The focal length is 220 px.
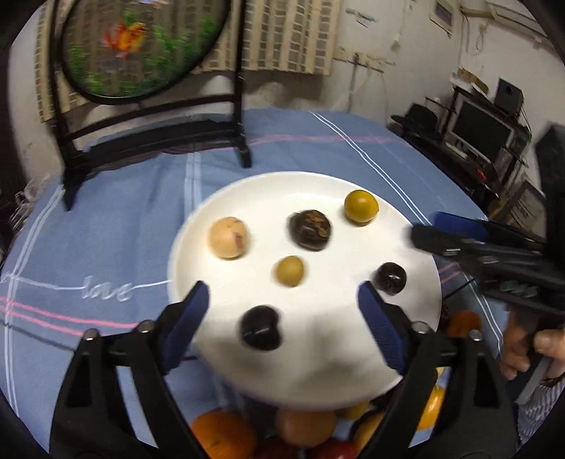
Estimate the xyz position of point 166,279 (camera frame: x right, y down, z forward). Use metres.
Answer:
(-0.109, 0.052, 0.179)

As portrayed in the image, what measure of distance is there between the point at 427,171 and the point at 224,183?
0.405 metres

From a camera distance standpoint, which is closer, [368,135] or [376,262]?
[376,262]

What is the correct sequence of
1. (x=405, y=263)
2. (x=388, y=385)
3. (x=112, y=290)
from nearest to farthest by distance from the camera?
(x=388, y=385)
(x=112, y=290)
(x=405, y=263)

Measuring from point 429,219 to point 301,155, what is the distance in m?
0.234

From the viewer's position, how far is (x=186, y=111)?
2.639 feet

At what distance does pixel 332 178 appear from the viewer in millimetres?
272

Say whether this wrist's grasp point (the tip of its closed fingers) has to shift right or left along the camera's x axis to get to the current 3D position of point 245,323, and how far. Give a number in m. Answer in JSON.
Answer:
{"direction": "left", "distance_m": 0.025}

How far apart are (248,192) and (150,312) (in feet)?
0.549

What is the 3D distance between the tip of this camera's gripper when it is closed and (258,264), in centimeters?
7.7

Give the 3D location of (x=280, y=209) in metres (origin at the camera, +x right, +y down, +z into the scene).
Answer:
(-0.002, -0.017, 0.254)

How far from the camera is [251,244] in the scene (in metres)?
0.220

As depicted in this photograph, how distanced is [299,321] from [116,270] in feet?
0.631

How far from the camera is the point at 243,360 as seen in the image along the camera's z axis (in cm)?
13.2

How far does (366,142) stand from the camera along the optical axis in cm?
42.1

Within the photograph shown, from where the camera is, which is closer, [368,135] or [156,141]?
[156,141]

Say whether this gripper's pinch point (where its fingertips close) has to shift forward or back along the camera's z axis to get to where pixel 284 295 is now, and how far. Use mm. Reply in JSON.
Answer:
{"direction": "forward", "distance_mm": 53}

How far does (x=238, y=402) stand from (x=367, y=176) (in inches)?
13.52

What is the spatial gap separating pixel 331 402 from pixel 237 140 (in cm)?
37.0

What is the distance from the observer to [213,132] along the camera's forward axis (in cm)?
34.1

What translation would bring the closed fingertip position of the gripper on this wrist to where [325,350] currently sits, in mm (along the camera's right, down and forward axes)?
(35, 66, 19)

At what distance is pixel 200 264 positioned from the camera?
0.608 feet

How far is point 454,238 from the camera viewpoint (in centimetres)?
10.3

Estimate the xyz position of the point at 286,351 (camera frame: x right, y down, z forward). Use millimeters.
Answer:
(4, 98, 147)

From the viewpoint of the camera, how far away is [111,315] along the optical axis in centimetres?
14.2

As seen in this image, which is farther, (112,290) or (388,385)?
(112,290)

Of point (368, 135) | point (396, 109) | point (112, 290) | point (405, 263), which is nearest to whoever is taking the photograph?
point (112, 290)
